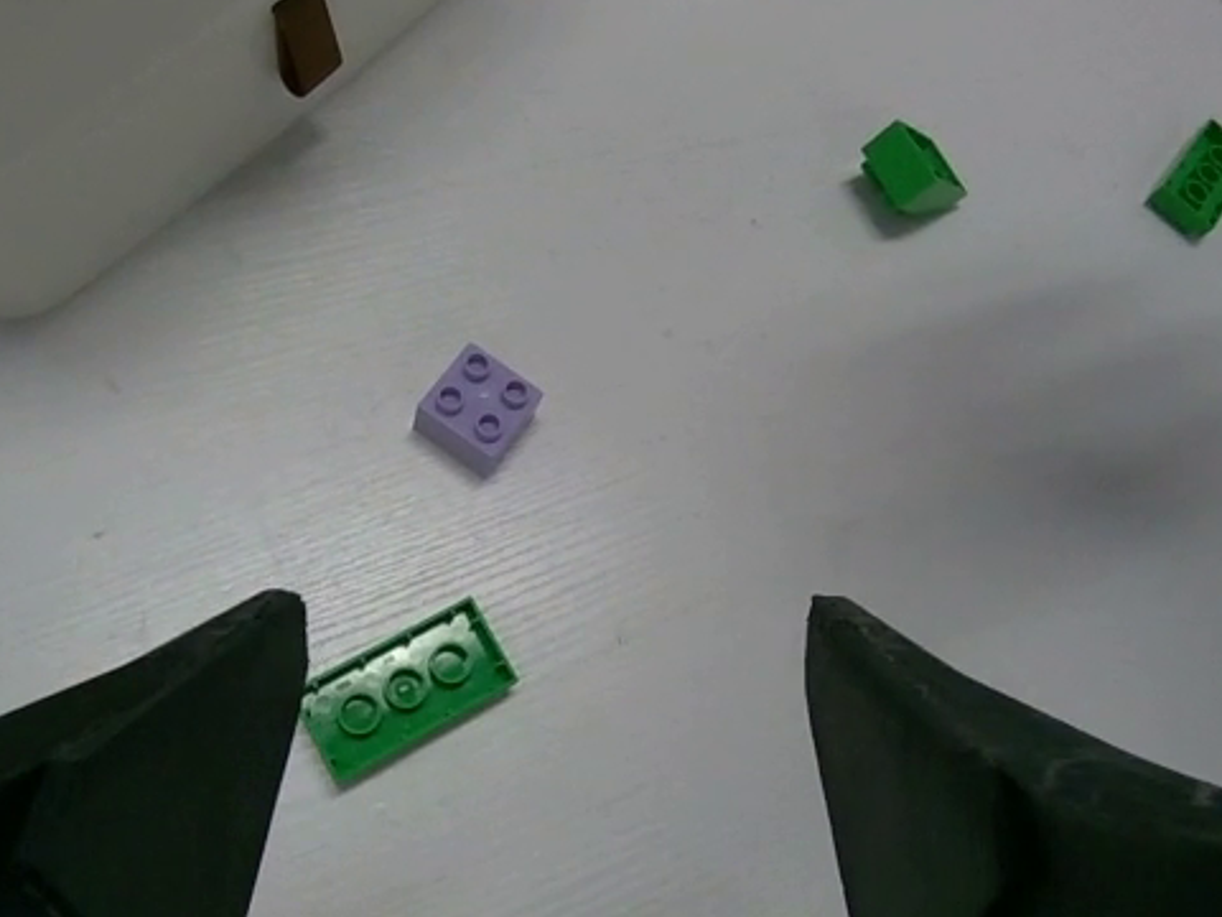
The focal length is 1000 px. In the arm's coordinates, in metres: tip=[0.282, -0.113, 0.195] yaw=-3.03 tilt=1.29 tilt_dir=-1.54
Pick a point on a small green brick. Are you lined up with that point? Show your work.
Small green brick: pixel (428, 678)
Spot straight below the gripper: (424, 776)
Offset right in the picture ≈ -0.001 m
Offset up in the picture ≈ 0.029 m
Picture right, in the arm's axes = (cos(yaw), sin(yaw)) = (cos(-3.03), sin(-3.03)) = (-0.994, -0.111)
Picture up, in the arm's axes = (-sin(yaw), cos(yaw)) = (0.111, -0.994)
Move = offset right × picture right + offset up × picture up = -0.001 × (-0.994, -0.111) + 0.029 × (0.111, -0.994) = (0.004, -0.029) m
Target = tip + move = (0.282, -0.113) + (0.004, -0.029) = (0.286, -0.142) m
Length of the move = √(0.004² + (-0.029)²) = 0.029 m
Lined up (within 0.02 m)? 0.029 ≥ 0.02, so no
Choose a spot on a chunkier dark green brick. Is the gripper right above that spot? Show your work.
Chunkier dark green brick: pixel (907, 169)
Spot straight below the gripper: (424, 776)
Offset right in the picture ≈ 0.178 m
Offset up in the picture ≈ 0.245 m
Picture right, in the arm's axes = (cos(yaw), sin(yaw)) = (cos(-3.03), sin(-3.03)) = (-0.994, -0.111)
Picture up, in the arm's axes = (-sin(yaw), cos(yaw)) = (0.111, -0.994)
Move = offset right × picture right + offset up × picture up = 0.178 × (-0.994, -0.111) + 0.245 × (0.111, -0.994) = (-0.150, -0.263) m
Target = tip + move = (0.282, -0.113) + (-0.150, -0.263) = (0.132, -0.376) m
Length of the move = √((-0.150)² + (-0.263)²) = 0.303 m
Lined up (within 0.02 m)? 0.303 ≥ 0.02, so no
